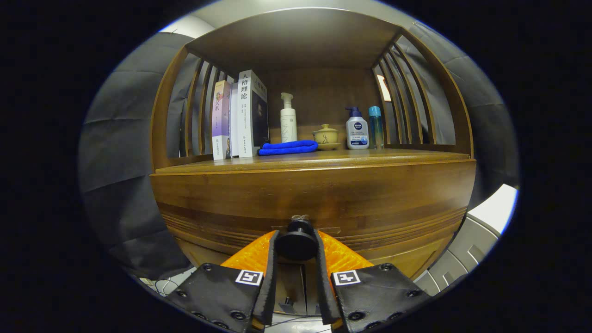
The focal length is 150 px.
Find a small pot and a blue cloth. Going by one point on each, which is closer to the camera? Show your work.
Small pot: at (325, 135), depth: about 39.2 cm
Blue cloth: at (305, 146), depth: about 34.2 cm
Comparison: 34.2 < 39.2
Closer to the camera: blue cloth
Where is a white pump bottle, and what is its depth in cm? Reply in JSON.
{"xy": [288, 112], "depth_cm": 38.1}
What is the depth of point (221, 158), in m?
0.322
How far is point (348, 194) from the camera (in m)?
0.142
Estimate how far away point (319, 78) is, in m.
0.442
